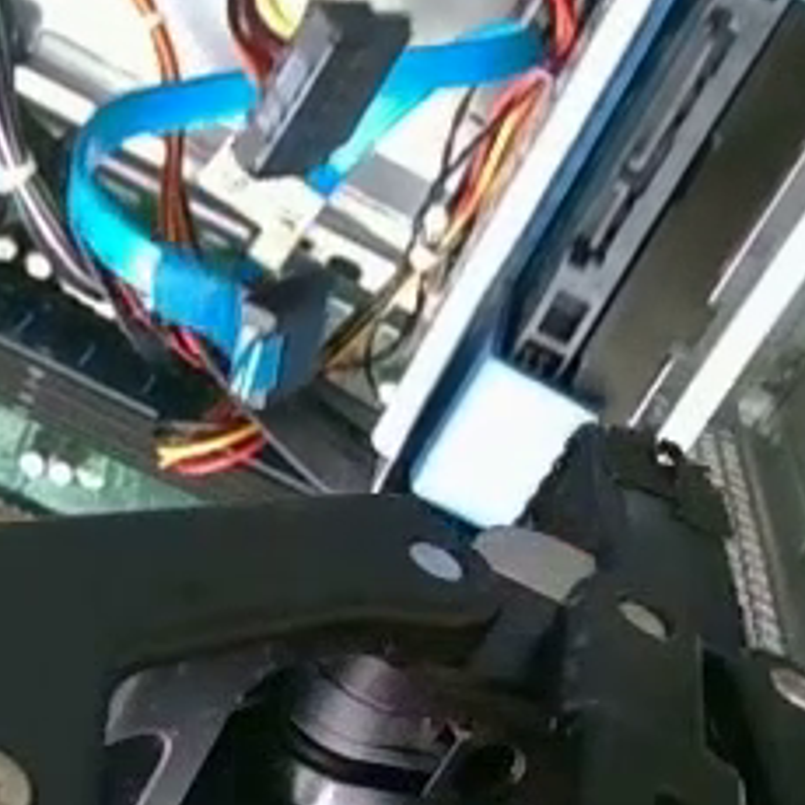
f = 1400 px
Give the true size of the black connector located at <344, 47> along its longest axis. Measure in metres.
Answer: About 0.024 meters
